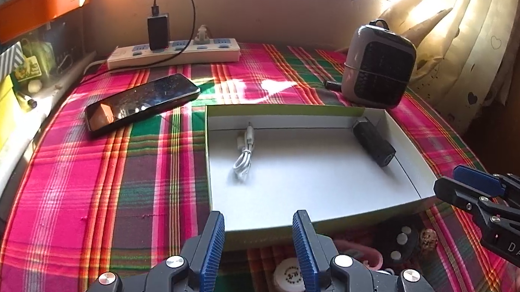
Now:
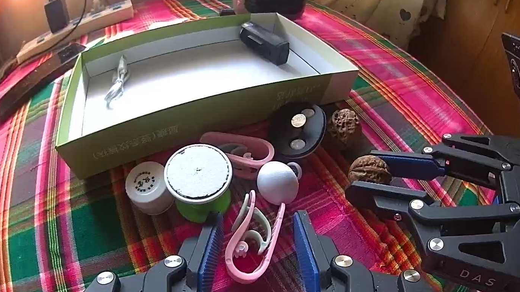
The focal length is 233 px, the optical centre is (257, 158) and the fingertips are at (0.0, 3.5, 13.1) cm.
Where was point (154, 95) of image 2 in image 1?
[283, 182]
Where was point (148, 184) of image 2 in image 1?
[296, 278]
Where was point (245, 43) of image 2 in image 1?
[356, 137]
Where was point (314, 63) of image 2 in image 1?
[410, 173]
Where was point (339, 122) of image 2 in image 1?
[425, 241]
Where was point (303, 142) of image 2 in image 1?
[400, 254]
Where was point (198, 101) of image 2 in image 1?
[338, 218]
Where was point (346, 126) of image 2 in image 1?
[428, 245]
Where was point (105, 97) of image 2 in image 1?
[235, 167]
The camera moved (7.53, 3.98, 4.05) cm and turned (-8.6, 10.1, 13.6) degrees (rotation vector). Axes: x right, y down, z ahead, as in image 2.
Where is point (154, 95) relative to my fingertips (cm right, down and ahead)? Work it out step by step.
Match in image 1: (283, 182)
Lens distortion: too large to triangulate
Estimated depth ≈ 18.5 cm
Right of the camera ≈ -9.0 cm
Down from the camera ≈ -5.5 cm
From the fingertips = (right, down, depth) - fingertips = (-9.0, -5.5, 18.5) - (0.0, 3.5, 13.1) = (-9.0, -9.0, 5.4) cm
Between the fingers? no
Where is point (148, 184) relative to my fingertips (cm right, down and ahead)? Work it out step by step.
Match in image 1: (296, 278)
Lens distortion: too large to triangulate
Estimated depth ≈ 11.5 cm
Right of the camera ≈ -5.9 cm
Down from the camera ≈ 1.5 cm
From the fingertips = (right, down, depth) - fingertips = (-5.9, 1.5, 11.5) - (0.0, 3.5, 13.1) = (-5.9, -2.0, -1.6) cm
Between the fingers? no
